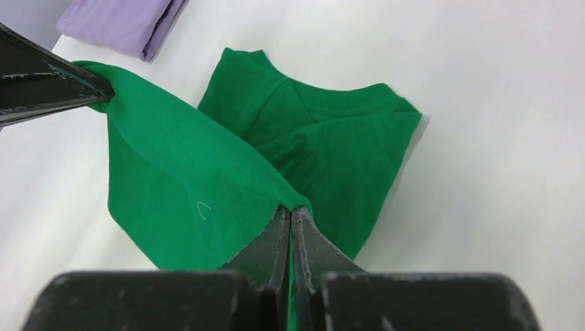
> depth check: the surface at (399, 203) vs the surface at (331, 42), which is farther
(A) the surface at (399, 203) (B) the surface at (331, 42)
B
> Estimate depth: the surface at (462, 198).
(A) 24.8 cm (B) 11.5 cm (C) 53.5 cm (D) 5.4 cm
A
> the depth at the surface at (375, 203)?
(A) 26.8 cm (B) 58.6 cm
A
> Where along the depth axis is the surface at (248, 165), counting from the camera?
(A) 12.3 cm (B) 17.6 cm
B
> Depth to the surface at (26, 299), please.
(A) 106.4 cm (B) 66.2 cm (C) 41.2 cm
C
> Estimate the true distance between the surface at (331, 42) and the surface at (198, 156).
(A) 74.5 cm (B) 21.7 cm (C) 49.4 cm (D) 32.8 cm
B
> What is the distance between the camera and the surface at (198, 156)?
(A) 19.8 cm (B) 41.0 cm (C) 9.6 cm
A
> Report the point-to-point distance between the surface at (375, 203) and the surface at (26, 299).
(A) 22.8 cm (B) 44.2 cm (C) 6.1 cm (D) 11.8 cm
B
